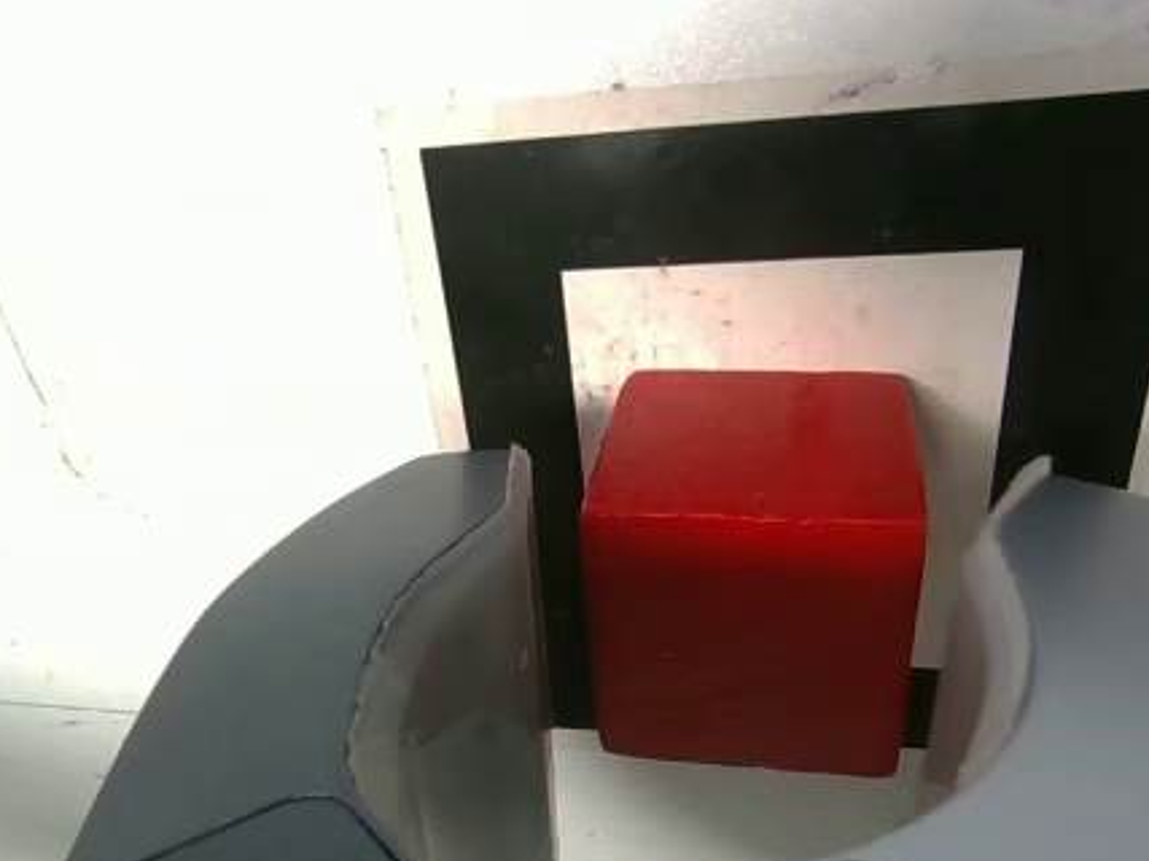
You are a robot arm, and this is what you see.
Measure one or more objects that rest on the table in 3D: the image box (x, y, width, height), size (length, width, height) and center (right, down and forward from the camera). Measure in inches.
red cube: [581, 371, 345, 407]; [1.5, 1.4, 1.8]; [0.9, 0.6, 5.6] in

